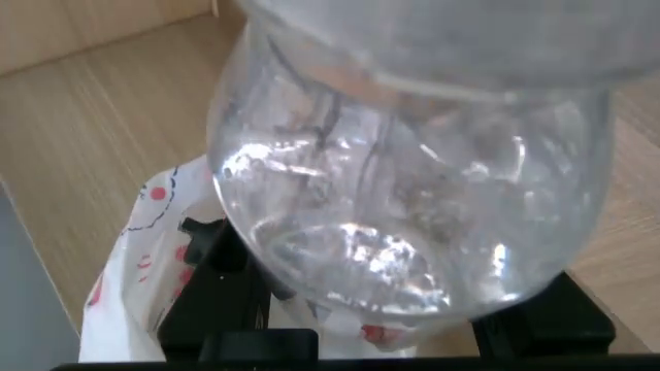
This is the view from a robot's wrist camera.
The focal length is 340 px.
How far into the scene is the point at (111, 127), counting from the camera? 0.368 metres
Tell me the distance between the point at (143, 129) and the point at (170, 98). 0.052 metres
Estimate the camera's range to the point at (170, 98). 0.399 metres
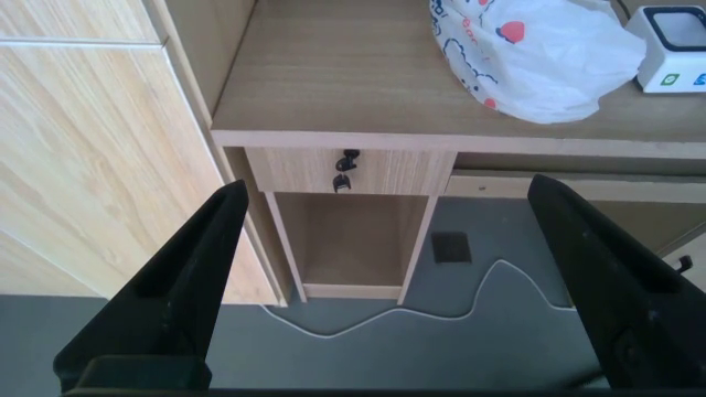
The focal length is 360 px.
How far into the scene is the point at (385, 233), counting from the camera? 0.993 metres
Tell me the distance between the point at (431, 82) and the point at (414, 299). 0.683 metres
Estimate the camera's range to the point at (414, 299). 1.027 metres
